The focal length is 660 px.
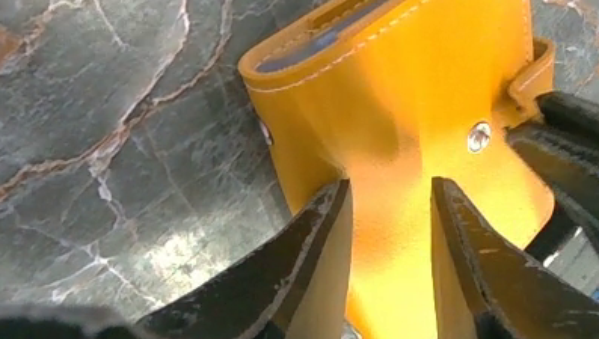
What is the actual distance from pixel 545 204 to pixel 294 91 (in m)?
0.110

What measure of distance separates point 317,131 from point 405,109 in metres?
0.022

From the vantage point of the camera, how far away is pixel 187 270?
144 millimetres

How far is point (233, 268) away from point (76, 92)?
4.2 cm

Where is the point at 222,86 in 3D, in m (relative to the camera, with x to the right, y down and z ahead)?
(-0.015, -0.016, 0.130)

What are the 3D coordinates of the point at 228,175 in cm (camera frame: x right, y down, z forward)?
(-1.4, 0.1, 14.1)

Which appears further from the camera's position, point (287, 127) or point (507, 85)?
point (507, 85)

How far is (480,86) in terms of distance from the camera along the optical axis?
15.4 centimetres

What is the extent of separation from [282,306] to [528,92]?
109 millimetres

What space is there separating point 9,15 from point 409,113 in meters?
0.079

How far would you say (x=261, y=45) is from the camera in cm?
13.0

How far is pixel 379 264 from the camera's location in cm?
16.3

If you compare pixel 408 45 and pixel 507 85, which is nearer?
pixel 408 45

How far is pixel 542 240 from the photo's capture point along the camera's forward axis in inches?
10.44

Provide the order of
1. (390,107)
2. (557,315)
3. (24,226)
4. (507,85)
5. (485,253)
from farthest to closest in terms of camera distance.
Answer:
(507,85) > (390,107) > (24,226) > (485,253) > (557,315)

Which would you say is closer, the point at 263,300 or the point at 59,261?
the point at 263,300

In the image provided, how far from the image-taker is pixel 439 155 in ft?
0.514

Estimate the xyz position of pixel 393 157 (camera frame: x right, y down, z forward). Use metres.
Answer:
(0.021, -0.003, 0.147)

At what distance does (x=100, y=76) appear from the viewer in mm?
115

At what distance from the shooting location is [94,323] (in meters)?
0.036

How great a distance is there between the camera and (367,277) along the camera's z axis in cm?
16.4

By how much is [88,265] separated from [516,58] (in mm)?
109

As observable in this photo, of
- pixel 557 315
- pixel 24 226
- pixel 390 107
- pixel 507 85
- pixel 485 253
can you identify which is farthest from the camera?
pixel 507 85
